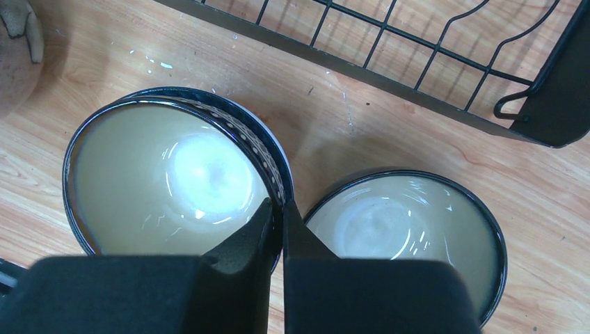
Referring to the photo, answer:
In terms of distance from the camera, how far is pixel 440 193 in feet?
0.544

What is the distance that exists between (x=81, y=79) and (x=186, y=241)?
149 millimetres

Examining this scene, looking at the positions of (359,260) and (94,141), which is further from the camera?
(94,141)

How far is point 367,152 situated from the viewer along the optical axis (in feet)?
0.725

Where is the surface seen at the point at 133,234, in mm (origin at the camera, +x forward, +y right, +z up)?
(169, -90, -39)

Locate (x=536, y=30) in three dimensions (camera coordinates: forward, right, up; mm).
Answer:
(197, 162, 89)

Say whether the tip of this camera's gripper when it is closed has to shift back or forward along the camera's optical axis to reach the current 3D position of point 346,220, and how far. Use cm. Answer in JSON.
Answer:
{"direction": "forward", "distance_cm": 6.5}

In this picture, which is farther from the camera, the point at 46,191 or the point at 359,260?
the point at 46,191

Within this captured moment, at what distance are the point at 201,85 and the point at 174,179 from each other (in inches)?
3.01

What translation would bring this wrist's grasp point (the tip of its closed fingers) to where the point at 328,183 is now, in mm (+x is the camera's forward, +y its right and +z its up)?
(78, 33, 6)

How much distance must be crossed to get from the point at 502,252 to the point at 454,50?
13.2 cm

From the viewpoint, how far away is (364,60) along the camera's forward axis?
20.7 centimetres

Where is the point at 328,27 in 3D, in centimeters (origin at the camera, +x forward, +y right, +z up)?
(20.3, 2.5, 9.4)

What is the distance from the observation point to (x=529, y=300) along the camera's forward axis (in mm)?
242

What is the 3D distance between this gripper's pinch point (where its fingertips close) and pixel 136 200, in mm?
86

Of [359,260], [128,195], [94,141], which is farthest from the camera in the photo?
[128,195]

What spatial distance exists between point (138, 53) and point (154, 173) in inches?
3.93

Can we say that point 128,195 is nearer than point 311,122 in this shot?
Yes

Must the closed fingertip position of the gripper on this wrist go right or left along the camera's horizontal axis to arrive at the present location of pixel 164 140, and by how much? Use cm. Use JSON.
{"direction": "left", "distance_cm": 6.4}

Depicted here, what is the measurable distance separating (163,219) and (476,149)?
8.63 inches

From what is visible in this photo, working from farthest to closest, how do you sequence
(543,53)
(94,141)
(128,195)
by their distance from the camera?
(543,53)
(128,195)
(94,141)

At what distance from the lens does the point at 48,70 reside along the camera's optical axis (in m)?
0.218

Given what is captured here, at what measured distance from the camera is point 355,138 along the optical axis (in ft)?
0.719

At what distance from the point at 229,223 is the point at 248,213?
0.014m

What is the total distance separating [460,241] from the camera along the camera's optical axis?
0.585 ft

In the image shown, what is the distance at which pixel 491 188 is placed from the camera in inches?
8.78

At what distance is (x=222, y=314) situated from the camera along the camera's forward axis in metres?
0.050
